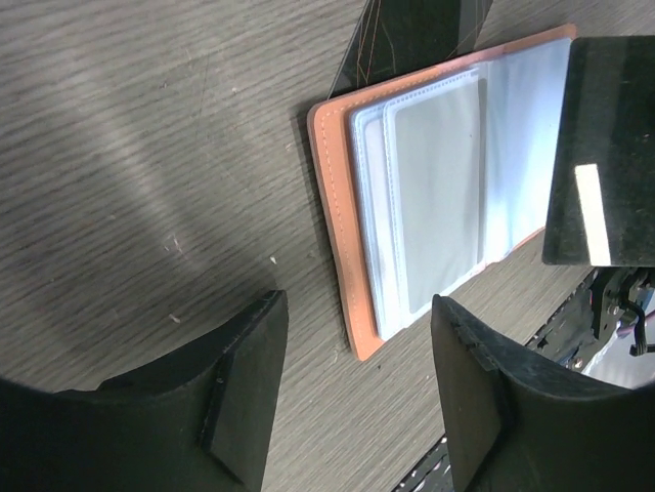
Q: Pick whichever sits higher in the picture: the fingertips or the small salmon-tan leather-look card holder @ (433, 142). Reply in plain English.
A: The small salmon-tan leather-look card holder @ (433, 142) is higher in the picture.
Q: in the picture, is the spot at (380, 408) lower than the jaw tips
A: Yes.
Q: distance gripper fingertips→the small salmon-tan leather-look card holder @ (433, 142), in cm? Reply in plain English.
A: Distance from the claw tips to the small salmon-tan leather-look card holder @ (433, 142) is estimated at 6.7 centimetres.
